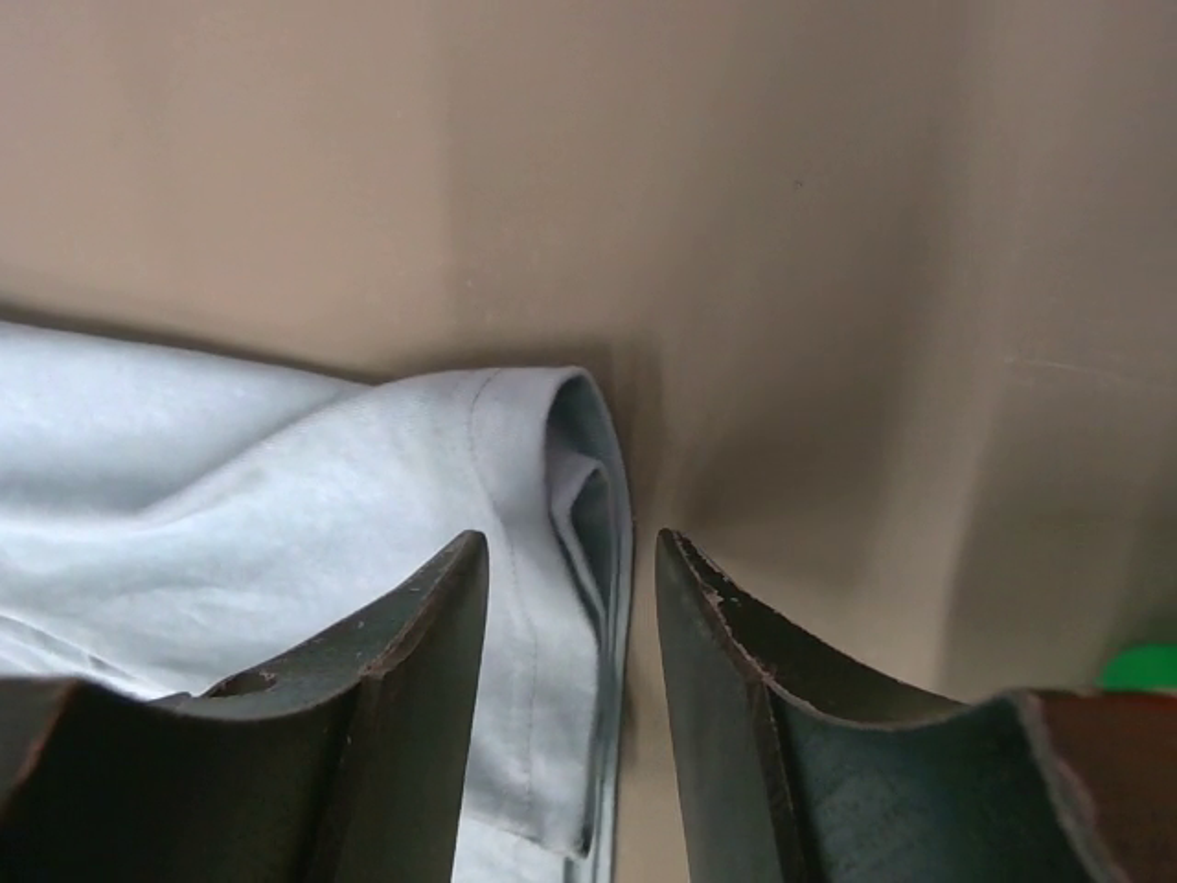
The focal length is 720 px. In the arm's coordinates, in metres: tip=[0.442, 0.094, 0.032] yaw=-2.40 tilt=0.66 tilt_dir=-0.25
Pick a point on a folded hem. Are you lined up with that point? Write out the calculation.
Folded hem: at (585, 482)
Spot straight below the gripper: (573, 541)
Gap right in the image: about 0.002 m
Gap up in the image: about 0.012 m
Image right, in the arm's axes = (cos(yaw), sin(yaw)) = (cos(-2.40), sin(-2.40)) = (-0.737, -0.675)
Image up, in the arm's axes = (-sin(yaw), cos(yaw)) = (0.675, -0.737)
Move = gap right * image right + gap up * image up = 0.002 * (-0.737, -0.675) + 0.012 * (0.675, -0.737) = (0.007, -0.010) m
New position = tip + move = (0.442, 0.094) + (0.007, -0.010) = (0.449, 0.084) m
Length of the move = sqrt(0.007^2 + (-0.010)^2) = 0.012 m
Lined up (within 0.02 m)? 0.012 < 0.02, so yes
